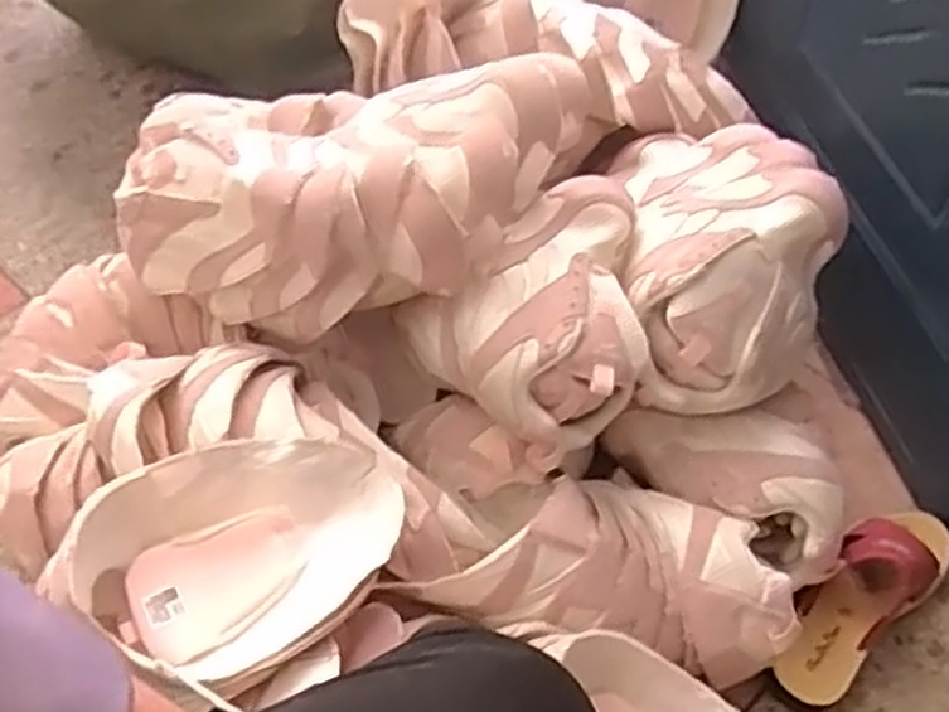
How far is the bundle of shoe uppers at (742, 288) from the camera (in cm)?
84.6
